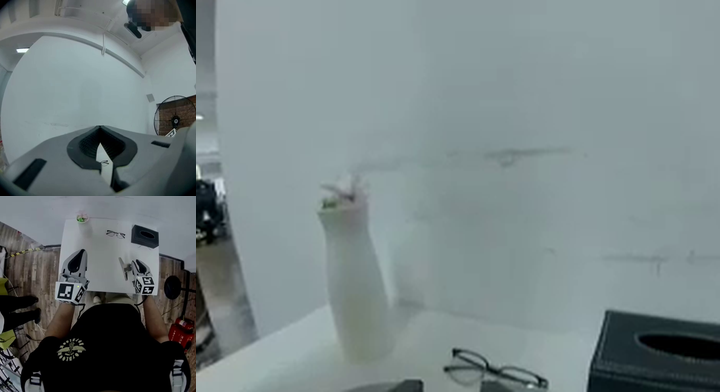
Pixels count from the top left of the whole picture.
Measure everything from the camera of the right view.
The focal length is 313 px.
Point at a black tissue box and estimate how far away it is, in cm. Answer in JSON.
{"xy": [694, 376], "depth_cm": 21.6}
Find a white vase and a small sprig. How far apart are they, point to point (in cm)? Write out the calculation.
White vase: pixel (355, 291), depth ≈ 42.9 cm
Small sprig: pixel (337, 192), depth ≈ 41.4 cm
Offset in the image plane ≈ 13.9 cm
Depth offset = 42.9 − 41.4 = 1.5 cm
Straight-line distance = √(offset in the image plane² + depth offset²) = √(13.9² + 1.5²) = 14.0 cm
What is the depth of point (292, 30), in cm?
64.6
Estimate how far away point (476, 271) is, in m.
0.54
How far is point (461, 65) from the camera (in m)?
0.47
